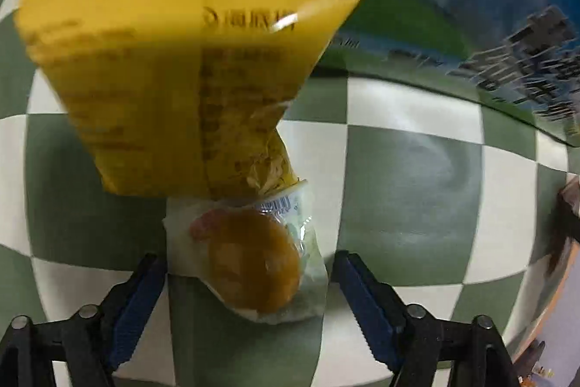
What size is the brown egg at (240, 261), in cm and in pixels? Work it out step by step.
Actual size ≈ 3.5 cm
Edges: (208, 261), (299, 261)
Apparent size = 299 − 208 = 91 px
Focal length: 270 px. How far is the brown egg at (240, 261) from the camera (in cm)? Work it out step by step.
Depth = focal length × actual size ÷ apparent size = 270 × 3.5 ÷ 91 = 10.4 cm
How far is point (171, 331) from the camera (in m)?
0.116
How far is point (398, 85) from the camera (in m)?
0.104
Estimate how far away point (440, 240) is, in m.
0.110
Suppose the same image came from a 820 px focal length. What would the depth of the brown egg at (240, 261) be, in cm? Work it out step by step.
Depth = focal length × actual size ÷ apparent size = 820 × 3.5 ÷ 91 = 31.5 cm
